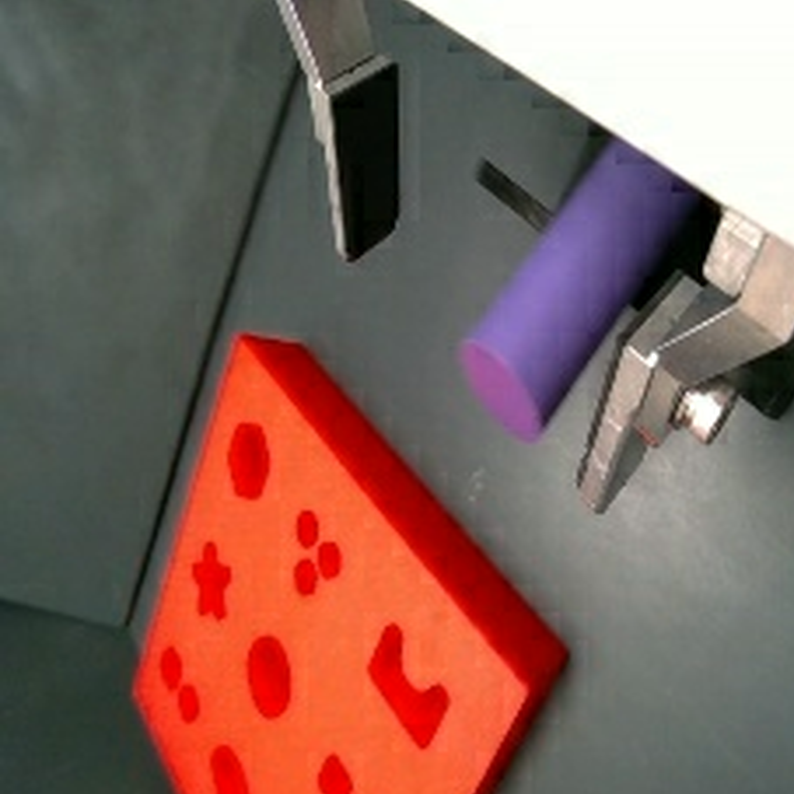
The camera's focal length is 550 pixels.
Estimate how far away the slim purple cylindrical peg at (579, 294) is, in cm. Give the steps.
Actual span ~ 3.0 cm
Edges: (528, 259), (614, 318)
Span in pixels = sqrt((614 - 528)**2 + (318 - 259)**2) = 104 px
Depth = focal length * actual span / span in pixels = 550 * 3.0 / 104 = 15.9 cm
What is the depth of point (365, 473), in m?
0.29
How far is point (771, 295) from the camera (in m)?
0.09
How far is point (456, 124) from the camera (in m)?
0.30
